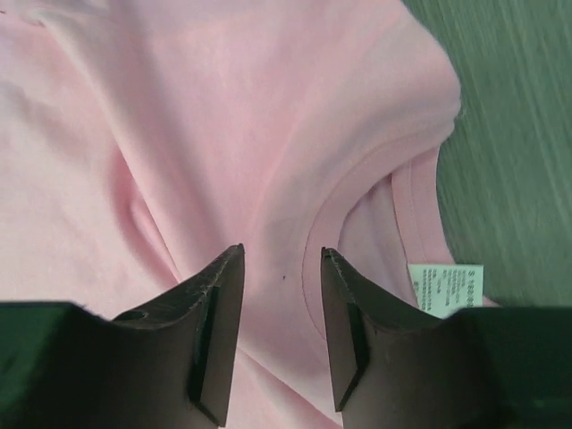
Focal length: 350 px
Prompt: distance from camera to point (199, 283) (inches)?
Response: 3.9

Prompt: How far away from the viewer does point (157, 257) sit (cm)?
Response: 19.5

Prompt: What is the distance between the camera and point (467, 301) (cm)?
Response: 18.7

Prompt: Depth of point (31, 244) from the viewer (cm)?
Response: 19.8

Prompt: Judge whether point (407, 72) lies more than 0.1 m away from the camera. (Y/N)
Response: Y.

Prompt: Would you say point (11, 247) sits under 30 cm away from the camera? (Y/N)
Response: Y.

